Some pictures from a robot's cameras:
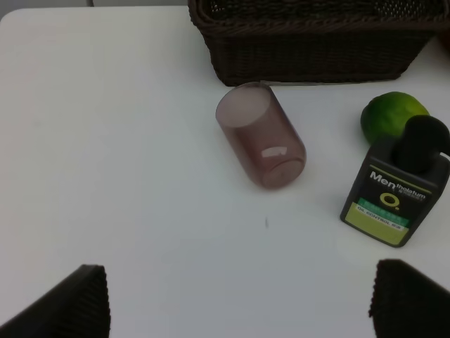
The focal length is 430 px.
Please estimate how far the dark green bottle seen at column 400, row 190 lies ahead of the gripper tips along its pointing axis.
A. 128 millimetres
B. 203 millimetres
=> B. 203 millimetres
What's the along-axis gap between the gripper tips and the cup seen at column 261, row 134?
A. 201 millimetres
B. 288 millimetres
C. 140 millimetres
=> B. 288 millimetres
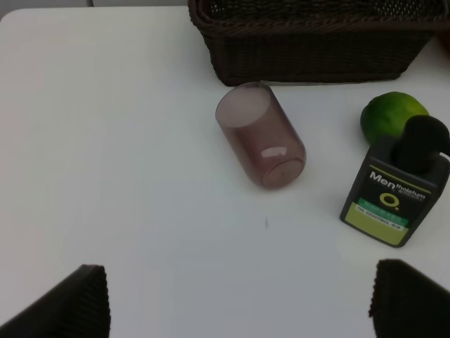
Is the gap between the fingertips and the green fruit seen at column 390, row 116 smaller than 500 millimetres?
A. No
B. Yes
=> B. Yes
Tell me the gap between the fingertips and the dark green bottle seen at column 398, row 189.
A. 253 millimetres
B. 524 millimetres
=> A. 253 millimetres
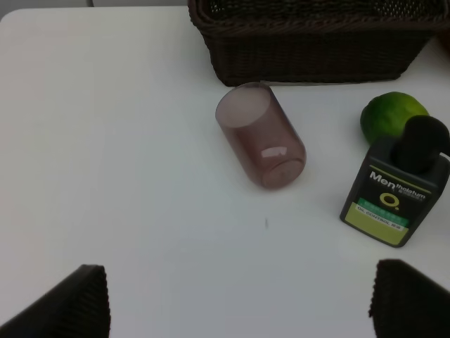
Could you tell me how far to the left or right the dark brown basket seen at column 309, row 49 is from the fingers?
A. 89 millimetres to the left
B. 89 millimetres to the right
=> B. 89 millimetres to the right
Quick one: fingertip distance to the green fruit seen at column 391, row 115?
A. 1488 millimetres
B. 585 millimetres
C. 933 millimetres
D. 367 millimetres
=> D. 367 millimetres
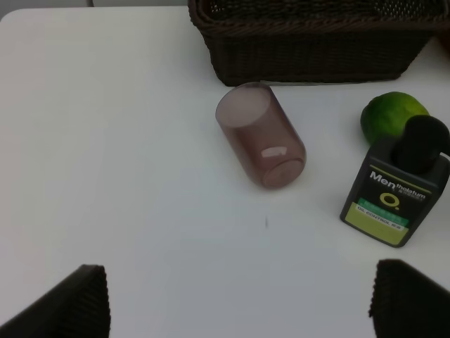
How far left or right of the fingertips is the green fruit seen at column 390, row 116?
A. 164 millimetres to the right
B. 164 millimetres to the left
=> A. 164 millimetres to the right
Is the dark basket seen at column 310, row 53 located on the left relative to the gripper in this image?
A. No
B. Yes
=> A. No
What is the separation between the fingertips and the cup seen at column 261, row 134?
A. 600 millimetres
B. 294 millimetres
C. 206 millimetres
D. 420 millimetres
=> B. 294 millimetres
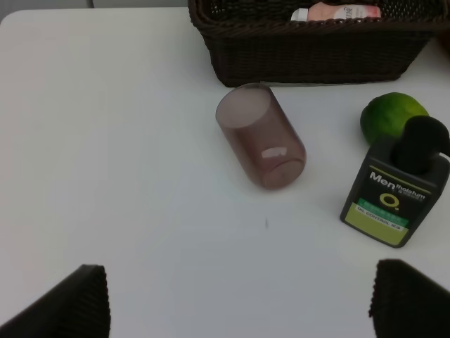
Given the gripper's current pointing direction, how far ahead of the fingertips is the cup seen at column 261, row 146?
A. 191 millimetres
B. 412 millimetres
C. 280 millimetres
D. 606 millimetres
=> C. 280 millimetres
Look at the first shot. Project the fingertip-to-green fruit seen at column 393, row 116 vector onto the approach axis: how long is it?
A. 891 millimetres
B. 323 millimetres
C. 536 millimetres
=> B. 323 millimetres
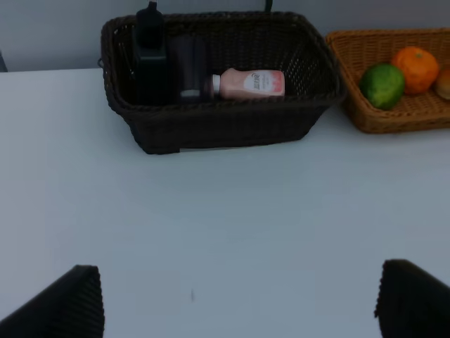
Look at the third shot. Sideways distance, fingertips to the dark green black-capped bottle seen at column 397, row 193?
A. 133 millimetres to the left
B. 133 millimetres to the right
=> B. 133 millimetres to the right
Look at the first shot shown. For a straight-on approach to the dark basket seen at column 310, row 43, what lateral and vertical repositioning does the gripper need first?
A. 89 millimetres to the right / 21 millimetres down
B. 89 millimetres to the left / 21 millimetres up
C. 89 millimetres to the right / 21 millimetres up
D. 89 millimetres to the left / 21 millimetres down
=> C. 89 millimetres to the right / 21 millimetres up
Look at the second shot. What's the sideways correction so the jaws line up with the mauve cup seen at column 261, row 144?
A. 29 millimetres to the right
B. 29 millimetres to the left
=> A. 29 millimetres to the right
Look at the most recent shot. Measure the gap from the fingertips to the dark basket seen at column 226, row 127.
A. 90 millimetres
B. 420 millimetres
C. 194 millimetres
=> B. 420 millimetres
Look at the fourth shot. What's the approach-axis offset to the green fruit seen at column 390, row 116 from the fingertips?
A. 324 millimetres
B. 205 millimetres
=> A. 324 millimetres
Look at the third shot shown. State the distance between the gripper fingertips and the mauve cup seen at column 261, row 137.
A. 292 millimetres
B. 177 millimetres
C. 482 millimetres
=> A. 292 millimetres
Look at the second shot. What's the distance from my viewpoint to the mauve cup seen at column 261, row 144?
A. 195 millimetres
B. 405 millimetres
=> B. 405 millimetres
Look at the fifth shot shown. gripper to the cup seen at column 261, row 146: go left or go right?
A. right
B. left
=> A. right
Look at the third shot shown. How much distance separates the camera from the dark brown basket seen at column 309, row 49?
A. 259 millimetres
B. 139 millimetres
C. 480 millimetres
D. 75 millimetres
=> C. 480 millimetres
